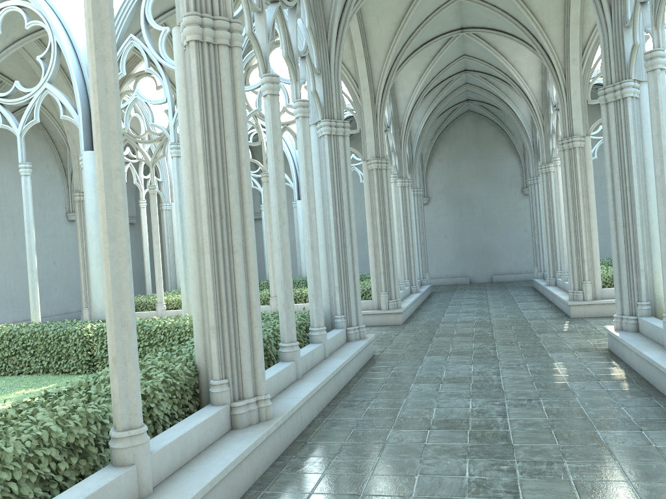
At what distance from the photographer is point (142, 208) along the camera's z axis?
1925cm

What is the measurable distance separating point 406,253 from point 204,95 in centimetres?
1392

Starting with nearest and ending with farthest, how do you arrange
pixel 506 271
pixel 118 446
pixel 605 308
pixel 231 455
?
pixel 118 446, pixel 231 455, pixel 605 308, pixel 506 271

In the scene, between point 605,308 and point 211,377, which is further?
point 605,308

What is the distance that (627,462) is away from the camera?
4.64 meters

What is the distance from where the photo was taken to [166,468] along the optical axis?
4062mm

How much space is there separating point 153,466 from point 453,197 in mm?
23679

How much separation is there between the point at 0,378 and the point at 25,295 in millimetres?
10480

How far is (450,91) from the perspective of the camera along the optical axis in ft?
70.2

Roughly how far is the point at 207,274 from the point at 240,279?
31cm

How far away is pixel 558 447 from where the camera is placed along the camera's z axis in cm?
506

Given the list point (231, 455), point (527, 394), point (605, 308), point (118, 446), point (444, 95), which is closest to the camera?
point (118, 446)

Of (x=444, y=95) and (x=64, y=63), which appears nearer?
(x=64, y=63)

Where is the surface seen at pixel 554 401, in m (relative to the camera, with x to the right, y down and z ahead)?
(2.49, 1.71, 6.48)

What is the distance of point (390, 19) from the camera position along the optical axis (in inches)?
517

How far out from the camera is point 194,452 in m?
4.45

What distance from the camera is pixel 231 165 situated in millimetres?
5251

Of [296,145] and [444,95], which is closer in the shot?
[296,145]

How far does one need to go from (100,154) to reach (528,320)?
1124 centimetres

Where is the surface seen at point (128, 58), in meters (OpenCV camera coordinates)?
(-5.62, -5.26, 15.84)

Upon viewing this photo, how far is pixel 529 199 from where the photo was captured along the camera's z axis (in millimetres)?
21517

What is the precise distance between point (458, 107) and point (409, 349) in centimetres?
1653

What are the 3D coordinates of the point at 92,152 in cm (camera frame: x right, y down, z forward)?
(-448, -181, 1073)
